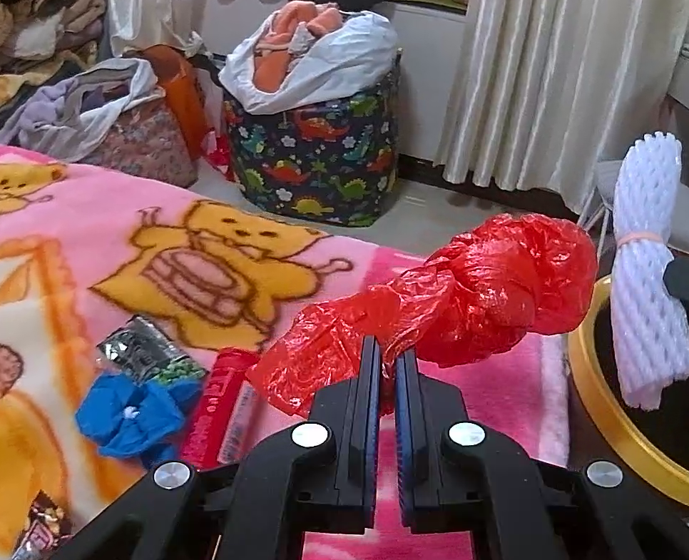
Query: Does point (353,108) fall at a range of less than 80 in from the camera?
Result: Yes.
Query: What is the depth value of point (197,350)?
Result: Close to 308 mm.
